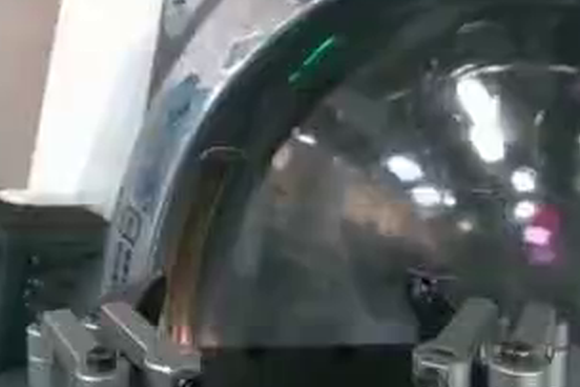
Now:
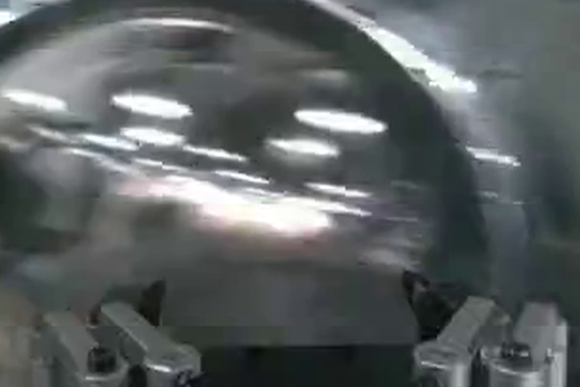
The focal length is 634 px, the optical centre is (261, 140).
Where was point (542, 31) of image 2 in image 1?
out of view
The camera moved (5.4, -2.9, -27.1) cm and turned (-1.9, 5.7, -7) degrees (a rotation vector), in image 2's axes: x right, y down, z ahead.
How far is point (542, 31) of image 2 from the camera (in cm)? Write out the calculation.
Same point in image 1: out of view, so can't triangulate
Depth by eye ≈ 51.3 cm
